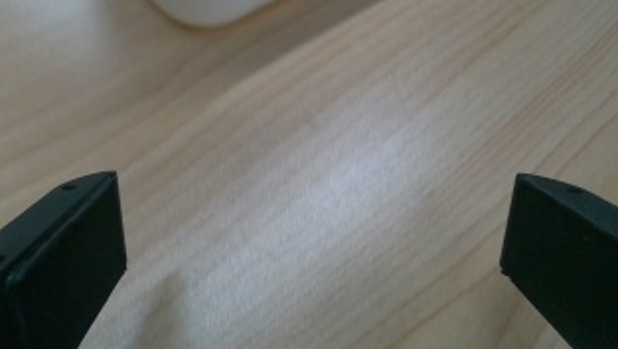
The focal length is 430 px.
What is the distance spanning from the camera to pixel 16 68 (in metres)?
0.15

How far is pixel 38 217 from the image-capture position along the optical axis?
68mm

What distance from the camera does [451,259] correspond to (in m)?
0.13

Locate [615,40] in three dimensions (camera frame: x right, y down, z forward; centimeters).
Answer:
(12.4, -5.5, 18.2)

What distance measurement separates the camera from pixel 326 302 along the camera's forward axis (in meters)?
0.12

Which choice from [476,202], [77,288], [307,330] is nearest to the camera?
[77,288]

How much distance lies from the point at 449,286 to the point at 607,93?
104 millimetres

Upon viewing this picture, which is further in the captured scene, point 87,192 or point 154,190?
point 154,190

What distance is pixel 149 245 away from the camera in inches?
4.81

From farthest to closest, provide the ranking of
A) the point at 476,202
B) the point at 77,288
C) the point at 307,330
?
the point at 476,202
the point at 307,330
the point at 77,288

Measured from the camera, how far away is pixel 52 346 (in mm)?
65

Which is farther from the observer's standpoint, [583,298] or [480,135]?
[480,135]

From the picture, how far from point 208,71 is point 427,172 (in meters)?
0.09

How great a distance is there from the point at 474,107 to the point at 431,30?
42 millimetres

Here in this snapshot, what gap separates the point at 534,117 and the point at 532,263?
8.6 cm

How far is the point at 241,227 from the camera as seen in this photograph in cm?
12.7

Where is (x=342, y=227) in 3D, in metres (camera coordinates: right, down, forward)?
(0.010, 0.016, 0.130)

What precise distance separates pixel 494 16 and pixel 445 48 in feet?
0.10

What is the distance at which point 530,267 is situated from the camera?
0.296 ft

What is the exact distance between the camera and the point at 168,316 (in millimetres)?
113

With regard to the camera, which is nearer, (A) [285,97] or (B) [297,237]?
(B) [297,237]

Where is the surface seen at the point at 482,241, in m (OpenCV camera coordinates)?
(0.051, 0.020, 0.131)

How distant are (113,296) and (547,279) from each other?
10.4cm
